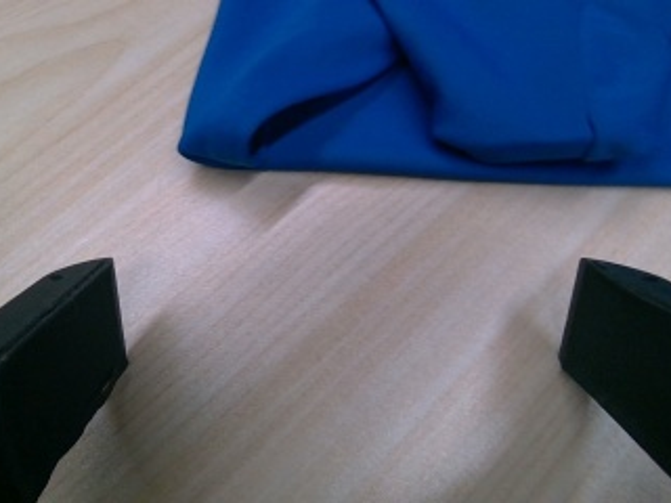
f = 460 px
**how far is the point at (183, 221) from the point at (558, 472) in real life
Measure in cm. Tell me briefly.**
The 3D distance between the point at (558, 472) and the point at (183, 221) comes to 10.2 centimeters.

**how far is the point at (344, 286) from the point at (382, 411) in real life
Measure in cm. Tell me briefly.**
The 3D distance between the point at (382, 411) and the point at (344, 286) comes to 2.9 centimeters.

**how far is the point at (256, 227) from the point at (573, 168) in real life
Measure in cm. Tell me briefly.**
The 3D distance between the point at (573, 168) and the point at (256, 227) comes to 8.5 centimeters.

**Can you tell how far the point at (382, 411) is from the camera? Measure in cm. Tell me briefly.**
The camera sees the point at (382, 411) at a depth of 9.9 centimeters.

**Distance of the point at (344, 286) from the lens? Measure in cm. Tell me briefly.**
The distance from the camera to the point at (344, 286) is 11.0 centimeters.

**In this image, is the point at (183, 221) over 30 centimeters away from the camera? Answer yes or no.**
No

